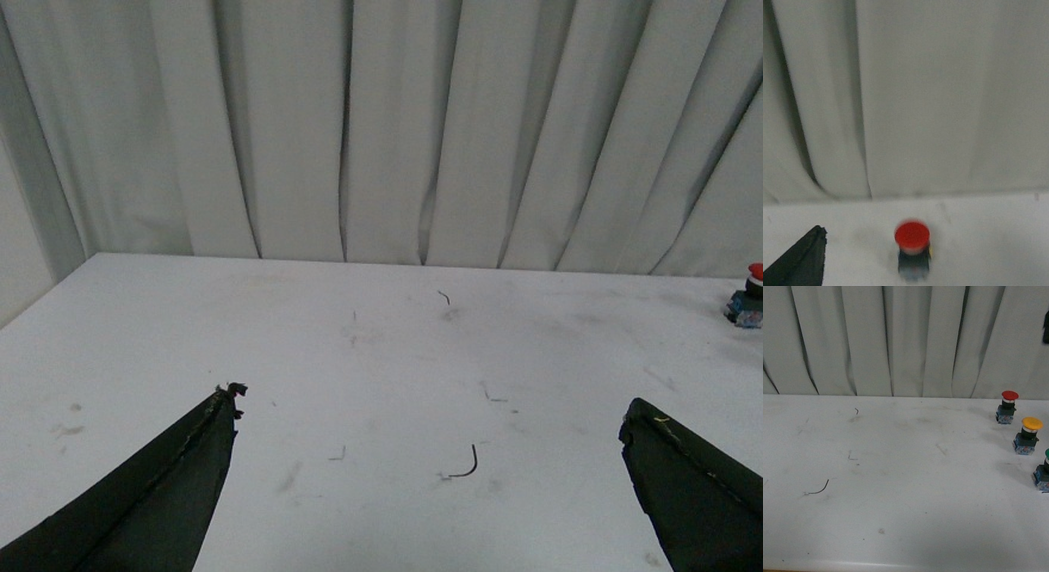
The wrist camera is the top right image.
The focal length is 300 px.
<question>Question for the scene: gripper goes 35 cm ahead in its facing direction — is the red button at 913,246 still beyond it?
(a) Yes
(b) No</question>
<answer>b</answer>
